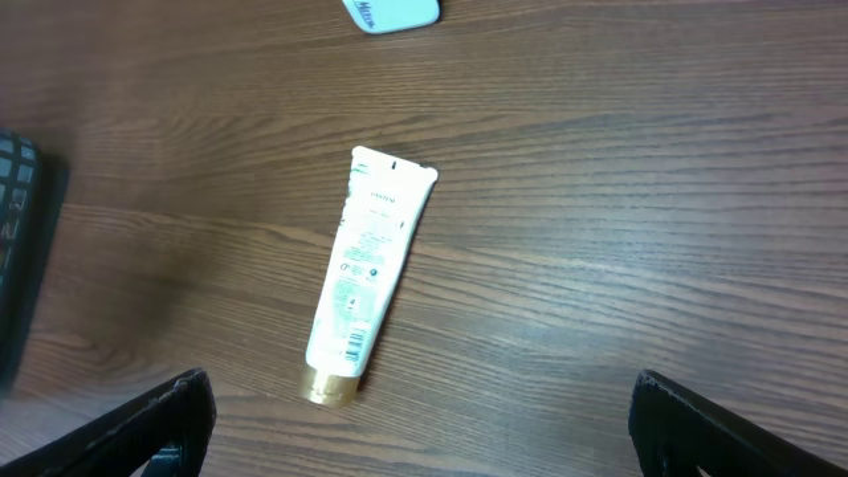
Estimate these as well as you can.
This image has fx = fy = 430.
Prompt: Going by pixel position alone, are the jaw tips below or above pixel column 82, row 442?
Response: Above

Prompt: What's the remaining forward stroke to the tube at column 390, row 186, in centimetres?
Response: About 28.8 cm

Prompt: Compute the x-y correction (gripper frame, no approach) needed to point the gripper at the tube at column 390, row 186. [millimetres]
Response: 28 mm left, 45 mm down

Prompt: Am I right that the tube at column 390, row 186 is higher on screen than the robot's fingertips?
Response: Yes

